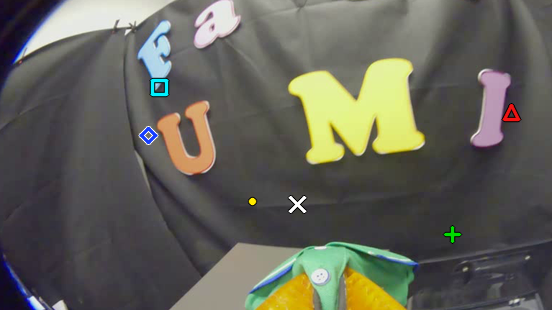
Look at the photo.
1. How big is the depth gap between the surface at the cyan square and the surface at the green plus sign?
around 11.3 inches
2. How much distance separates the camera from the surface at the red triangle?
around 17.3 inches
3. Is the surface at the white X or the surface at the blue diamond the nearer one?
the surface at the white X
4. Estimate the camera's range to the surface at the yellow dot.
around 34.5 inches
